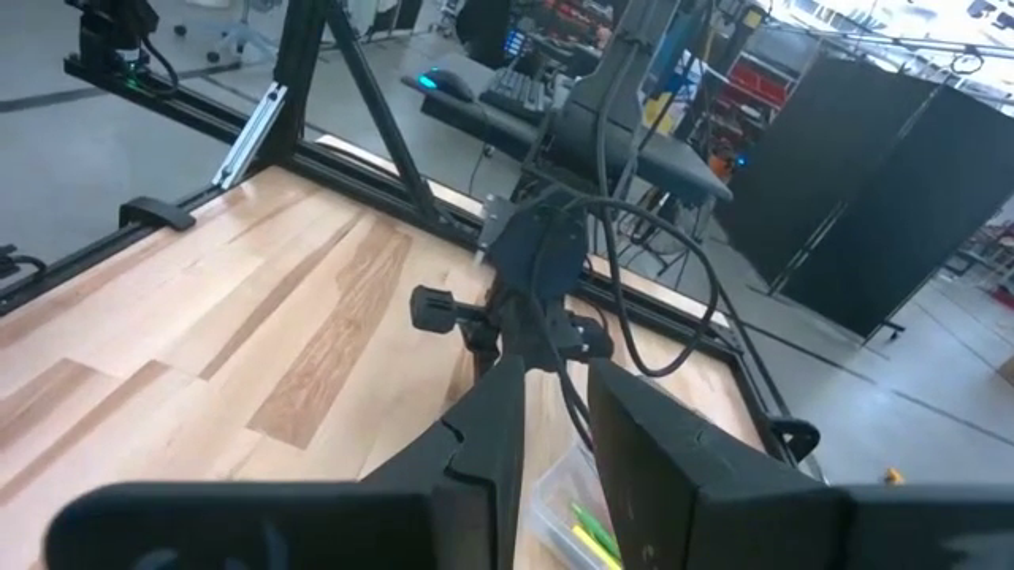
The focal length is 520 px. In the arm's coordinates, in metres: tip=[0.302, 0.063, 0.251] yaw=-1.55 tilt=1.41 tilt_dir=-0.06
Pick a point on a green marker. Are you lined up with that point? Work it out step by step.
Green marker: at (587, 520)
Where the gripper would land if lowered vertically: below the image
Gap right in the image ≈ 0.170 m
Gap up in the image ≈ 0.169 m
Image right, in the arm's axes = (cos(yaw), sin(yaw)) = (cos(-1.55), sin(-1.55)) = (0.021, -1.000)
Image up, in the arm's axes = (-sin(yaw), cos(yaw)) = (1.000, 0.021)
Move = gap right × image right + gap up × image up = 0.170 × (0.021, -1.000) + 0.169 × (1.000, 0.021) = (0.173, -0.166) m
Goal = tip + move = (0.302, 0.063) + (0.173, -0.166) = (0.475, -0.103) m
Distance to move = √(0.173² + (-0.166)²) = 0.240 m
Lined up (within 0.02 m)? 0.240 ≥ 0.02, so no
